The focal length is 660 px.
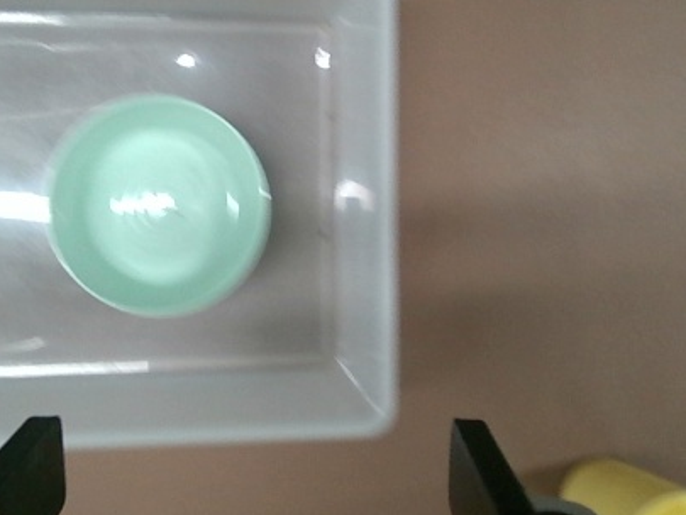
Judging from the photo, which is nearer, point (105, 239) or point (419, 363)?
point (105, 239)

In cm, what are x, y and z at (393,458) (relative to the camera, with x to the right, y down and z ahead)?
(3.2, 12.8, 43.2)

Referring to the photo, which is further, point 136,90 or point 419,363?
point 419,363

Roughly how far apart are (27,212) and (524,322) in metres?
0.32

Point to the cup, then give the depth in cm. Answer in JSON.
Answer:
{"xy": [647, 503], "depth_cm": 37.4}

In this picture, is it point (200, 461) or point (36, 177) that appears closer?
point (36, 177)

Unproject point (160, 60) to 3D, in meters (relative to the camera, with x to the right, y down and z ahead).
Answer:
(-0.112, -0.121, 0.388)

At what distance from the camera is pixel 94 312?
15.38 inches

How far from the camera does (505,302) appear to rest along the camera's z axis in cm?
44.0

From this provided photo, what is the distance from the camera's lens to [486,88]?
428 mm

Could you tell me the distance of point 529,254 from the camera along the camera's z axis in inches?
17.36

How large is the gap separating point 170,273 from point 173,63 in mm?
129

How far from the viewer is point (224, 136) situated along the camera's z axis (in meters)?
0.38

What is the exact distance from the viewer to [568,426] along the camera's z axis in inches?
17.86

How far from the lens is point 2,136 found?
14.67 inches

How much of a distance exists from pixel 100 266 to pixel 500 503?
319 millimetres

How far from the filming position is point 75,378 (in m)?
0.39

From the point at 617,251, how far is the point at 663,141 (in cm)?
8.2
